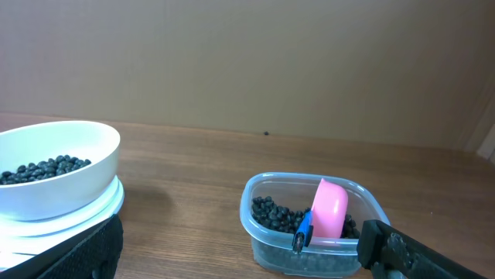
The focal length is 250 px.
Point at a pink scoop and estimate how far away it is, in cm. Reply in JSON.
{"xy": [329, 208], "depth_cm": 27.4}
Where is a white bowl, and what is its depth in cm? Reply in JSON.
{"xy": [43, 198], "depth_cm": 25.5}
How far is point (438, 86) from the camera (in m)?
0.564
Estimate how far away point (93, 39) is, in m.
0.565
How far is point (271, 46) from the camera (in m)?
0.549
